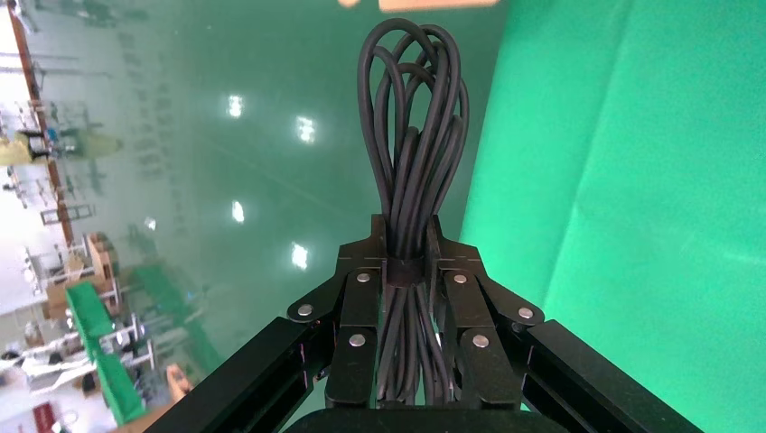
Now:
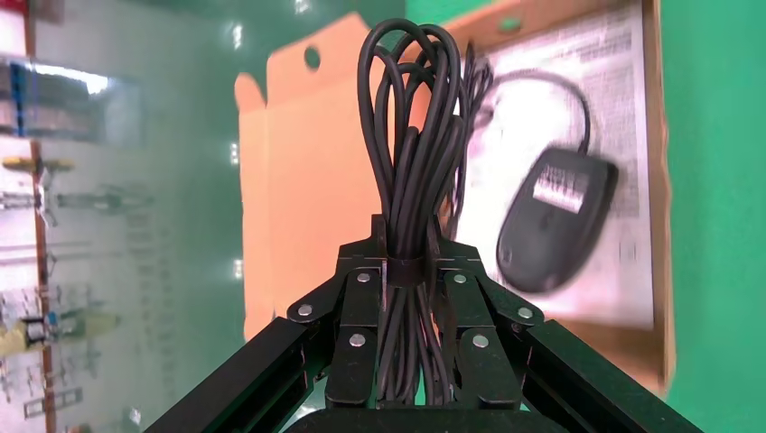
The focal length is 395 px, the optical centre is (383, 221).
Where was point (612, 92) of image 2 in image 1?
out of view
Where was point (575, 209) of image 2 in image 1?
out of view
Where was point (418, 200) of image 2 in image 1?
moved
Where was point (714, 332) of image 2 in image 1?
out of view
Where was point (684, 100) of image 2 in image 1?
out of view
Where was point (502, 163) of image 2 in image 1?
out of view
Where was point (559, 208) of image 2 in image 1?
out of view
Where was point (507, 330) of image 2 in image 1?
on the gripper
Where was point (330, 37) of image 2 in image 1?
out of view
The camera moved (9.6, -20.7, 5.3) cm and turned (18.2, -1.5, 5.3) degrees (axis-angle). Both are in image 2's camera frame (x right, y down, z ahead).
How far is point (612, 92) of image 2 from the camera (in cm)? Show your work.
Match in image 1: out of view, so can't triangulate
Depth by eye ≈ 24.5 cm
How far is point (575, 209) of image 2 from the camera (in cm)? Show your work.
Match in image 1: out of view, so can't triangulate
Depth by eye ≈ 25.4 cm
